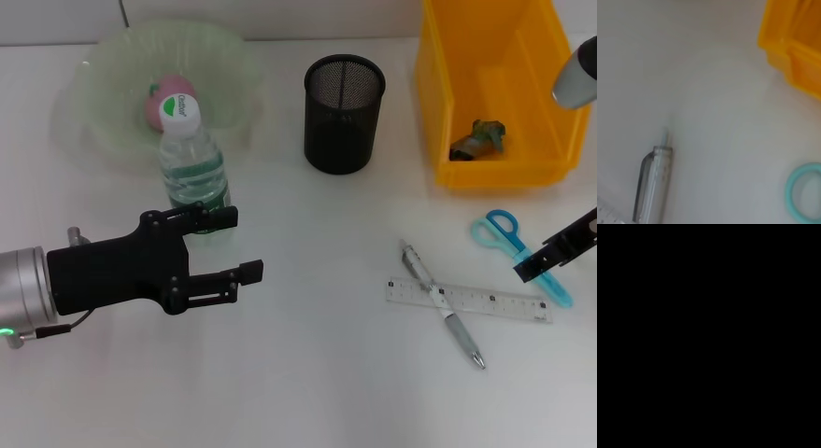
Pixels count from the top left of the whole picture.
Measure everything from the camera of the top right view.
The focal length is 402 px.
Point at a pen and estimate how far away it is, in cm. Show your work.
Pixel: (653, 185)
Edges: (638, 180), (667, 185)
Span in the image = √((667 − 638)² + (185 − 180)²) = 29 px
Actual span ≈ 1.7 cm
Distance = focal length × actual span / span in the image = 402 × 1.7 / 29 = 23.6 cm
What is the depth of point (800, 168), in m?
0.223
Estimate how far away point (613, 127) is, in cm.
23.7
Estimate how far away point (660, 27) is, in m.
0.251
